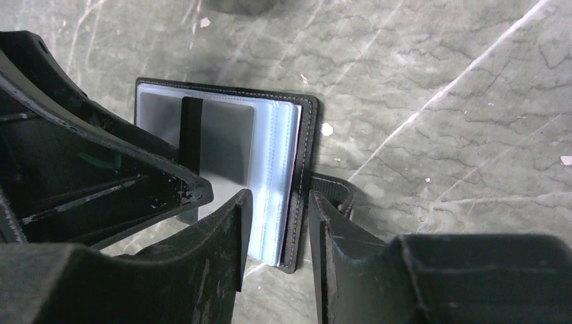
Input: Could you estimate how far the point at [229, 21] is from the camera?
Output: approx. 182 mm
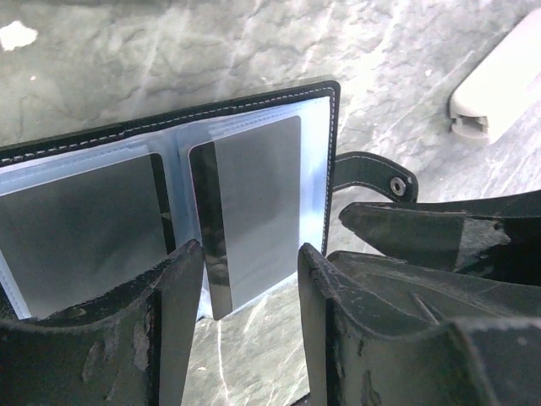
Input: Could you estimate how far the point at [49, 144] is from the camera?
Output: approx. 108 mm
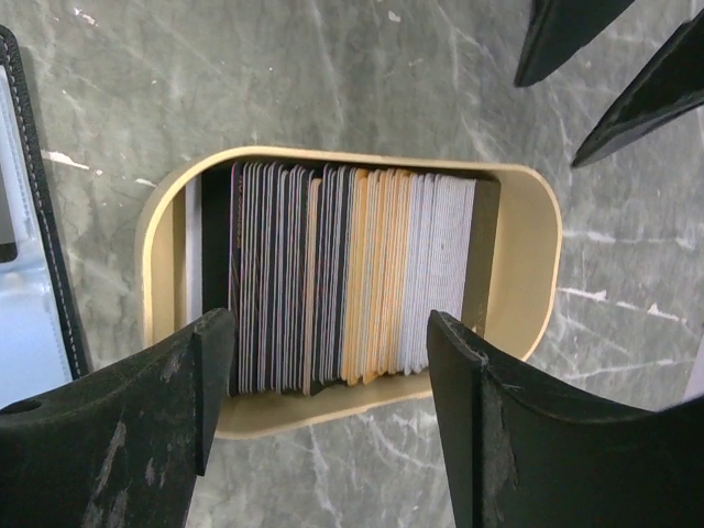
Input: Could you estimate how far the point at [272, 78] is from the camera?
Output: approx. 194 mm
